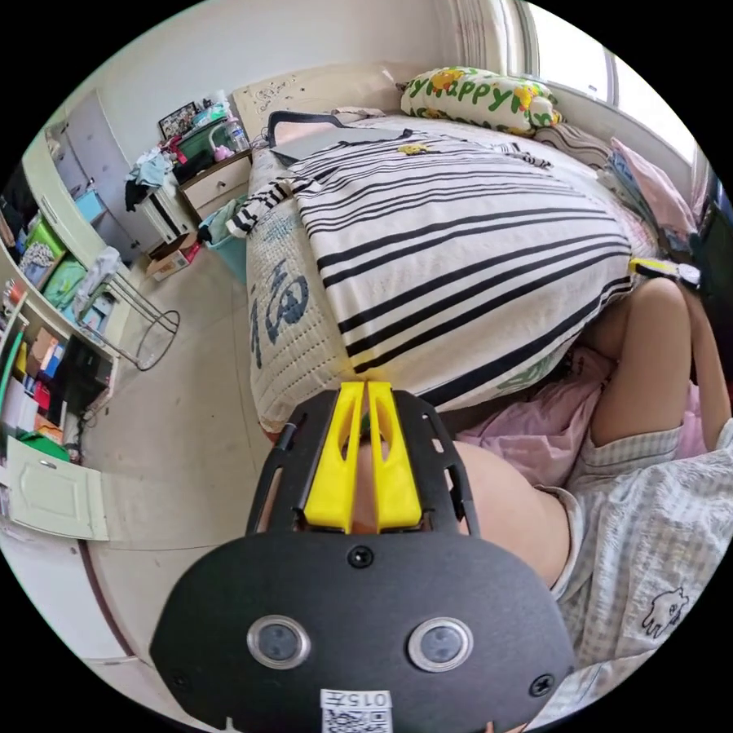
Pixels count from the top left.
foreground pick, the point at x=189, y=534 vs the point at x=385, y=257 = the point at x=385, y=257
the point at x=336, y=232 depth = 21.8 cm
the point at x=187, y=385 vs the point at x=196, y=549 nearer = the point at x=196, y=549
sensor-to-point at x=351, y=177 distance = 30.9 cm
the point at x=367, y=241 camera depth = 20.2 cm
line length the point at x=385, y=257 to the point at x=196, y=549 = 102.1 cm
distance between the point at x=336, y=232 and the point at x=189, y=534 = 101.3 cm
